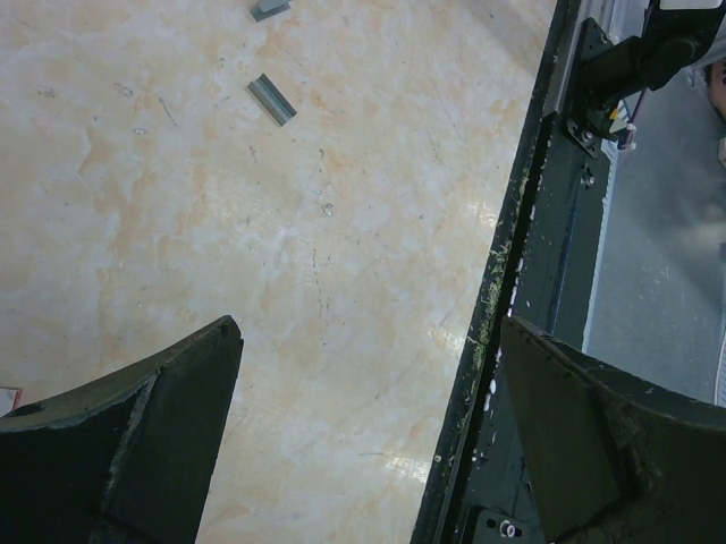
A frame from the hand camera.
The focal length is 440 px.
The spot at pixel (453,405) is how far from the camera in meters? A rough figure will do.
0.37
Say whether the spot at pixel (216,519) sits closer to the lens than the spot at pixel (529,129) does. Reply YES or NO.
YES
How far from the camera would you say the spot at pixel (531,308) is in meters? A rough figure will do.
0.44
Let me know the depth of the spot at pixel (290,501). (Unit: meters) A rough figure will do.
0.28
Which of these is closer to the viewer: the spot at pixel (194,306) or the spot at pixel (362,509)?
spot at pixel (194,306)
What's the spatial distance between the spot at pixel (194,306) and the spot at pixel (216,519) in meters? A rough figure will do.
0.12
Distance of the spot at pixel (529,129) relative to the spot at pixel (362,509) in meters? A rough figure will do.
0.41
